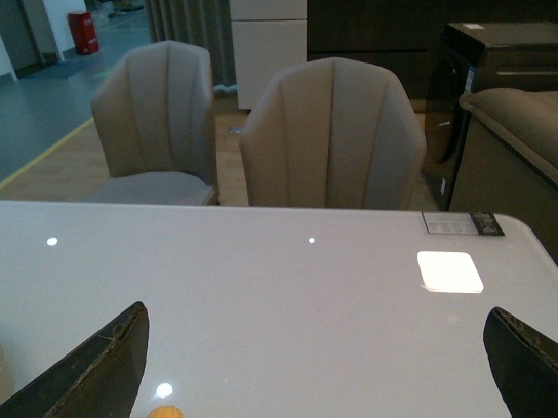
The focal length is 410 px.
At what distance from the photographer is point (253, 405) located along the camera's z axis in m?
0.45

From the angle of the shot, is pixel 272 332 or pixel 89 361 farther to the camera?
pixel 272 332

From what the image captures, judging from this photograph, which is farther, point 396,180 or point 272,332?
point 396,180

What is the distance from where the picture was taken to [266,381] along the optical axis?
1.568ft

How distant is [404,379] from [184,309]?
0.31 metres

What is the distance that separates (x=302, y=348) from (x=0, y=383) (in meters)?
0.33

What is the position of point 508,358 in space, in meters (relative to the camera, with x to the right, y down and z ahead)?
(0.051, 0.033, 0.089)

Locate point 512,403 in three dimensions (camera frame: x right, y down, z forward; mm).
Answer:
(51, 43, 87)

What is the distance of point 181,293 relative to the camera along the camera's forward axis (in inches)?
24.34

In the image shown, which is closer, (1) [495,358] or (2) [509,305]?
(1) [495,358]

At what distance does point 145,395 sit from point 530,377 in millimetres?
464

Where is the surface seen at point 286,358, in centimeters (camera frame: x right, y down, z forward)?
(1.0, 18.9, 50.9)

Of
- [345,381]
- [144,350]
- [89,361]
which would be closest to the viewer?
[89,361]

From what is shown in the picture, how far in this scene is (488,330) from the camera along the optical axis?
0.10 meters

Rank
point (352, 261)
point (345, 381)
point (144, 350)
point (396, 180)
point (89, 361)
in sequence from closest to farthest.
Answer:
1. point (89, 361)
2. point (144, 350)
3. point (345, 381)
4. point (352, 261)
5. point (396, 180)

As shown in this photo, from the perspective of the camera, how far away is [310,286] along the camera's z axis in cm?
62.9

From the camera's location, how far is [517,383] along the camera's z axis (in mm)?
85

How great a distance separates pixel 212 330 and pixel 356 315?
20.3 cm

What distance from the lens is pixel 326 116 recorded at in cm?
103.7

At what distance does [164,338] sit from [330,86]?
2.422 feet

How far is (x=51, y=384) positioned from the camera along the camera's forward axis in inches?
2.74

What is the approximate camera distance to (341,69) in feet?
3.35

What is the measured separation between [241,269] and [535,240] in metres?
0.53
